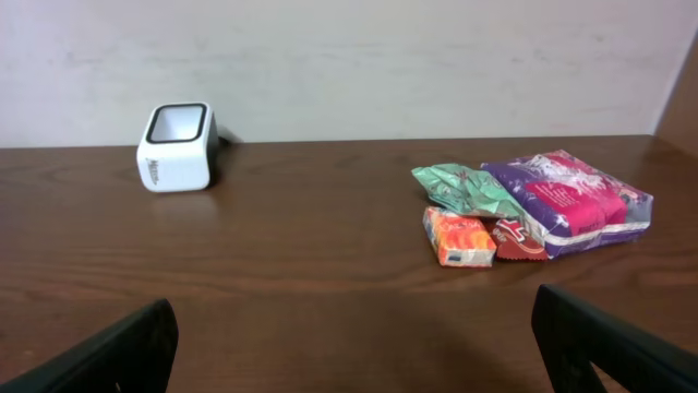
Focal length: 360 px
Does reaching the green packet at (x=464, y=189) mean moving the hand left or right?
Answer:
right
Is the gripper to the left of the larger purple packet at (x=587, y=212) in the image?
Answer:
yes
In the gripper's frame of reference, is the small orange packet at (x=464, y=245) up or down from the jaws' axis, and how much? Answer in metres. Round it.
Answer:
0.11 metres down
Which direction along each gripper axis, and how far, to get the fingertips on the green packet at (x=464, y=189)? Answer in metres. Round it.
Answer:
0.12 metres to the right, then 0.08 metres down, then 0.27 metres forward
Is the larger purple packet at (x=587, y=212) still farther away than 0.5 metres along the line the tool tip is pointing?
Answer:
no
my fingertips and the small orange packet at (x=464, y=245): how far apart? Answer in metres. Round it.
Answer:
approx. 0.26 metres
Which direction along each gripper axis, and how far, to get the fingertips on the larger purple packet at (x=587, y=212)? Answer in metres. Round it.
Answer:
0.23 metres to the right, then 0.08 metres down, then 0.23 metres forward
